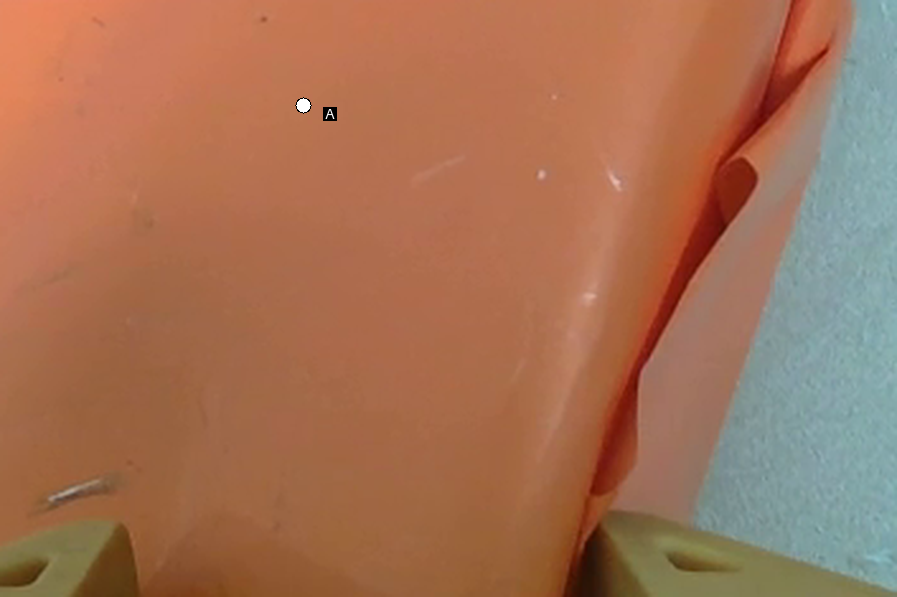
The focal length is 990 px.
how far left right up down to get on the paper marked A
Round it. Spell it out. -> left: one centimetre, up: four centimetres
